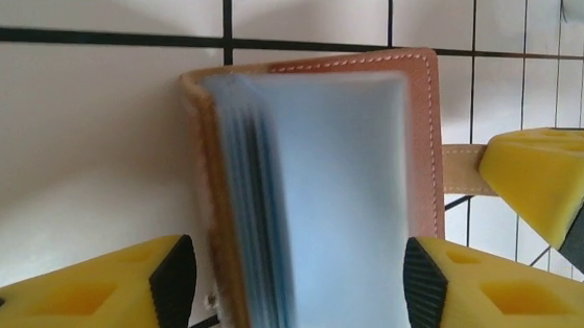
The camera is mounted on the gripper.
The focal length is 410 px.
Report fingertip-to-brown card holder located at (417, 63) range. Answer: approx. 7.8cm
how far do the fingers have to go forward to get to the tan strap Answer: approx. 7.3cm
Should the end effector go left or right so it's aligned with the tan strap? Answer: right
